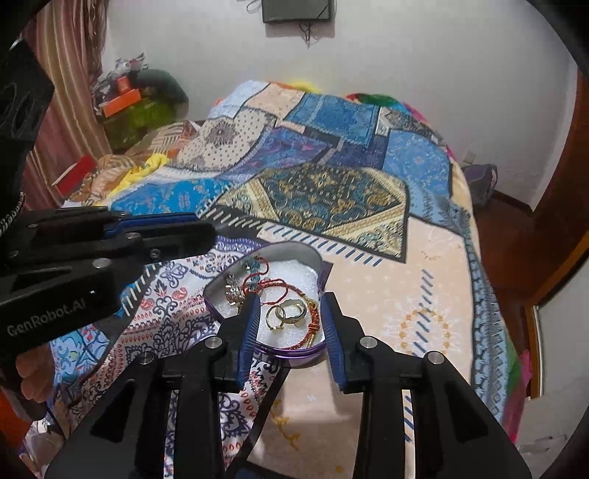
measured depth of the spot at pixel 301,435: 11 cm
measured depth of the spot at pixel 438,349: 15 cm
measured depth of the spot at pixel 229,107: 58 cm
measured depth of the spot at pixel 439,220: 26 cm
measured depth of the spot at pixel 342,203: 27 cm
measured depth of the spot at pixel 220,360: 7 cm
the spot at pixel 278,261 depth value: 20 cm
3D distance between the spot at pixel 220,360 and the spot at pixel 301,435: 10 cm
